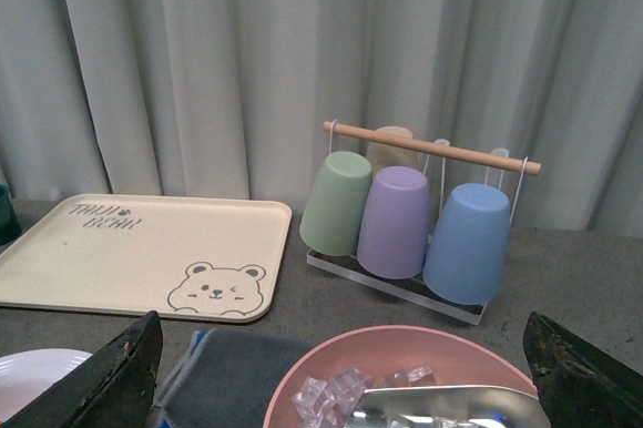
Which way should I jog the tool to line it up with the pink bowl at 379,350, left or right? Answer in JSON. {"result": "right"}
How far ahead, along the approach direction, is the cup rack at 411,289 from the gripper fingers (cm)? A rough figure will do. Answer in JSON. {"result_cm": 34}
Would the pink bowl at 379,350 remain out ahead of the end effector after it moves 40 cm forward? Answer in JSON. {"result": false}
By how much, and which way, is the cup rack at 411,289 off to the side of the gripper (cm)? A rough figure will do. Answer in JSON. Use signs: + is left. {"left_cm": -13}
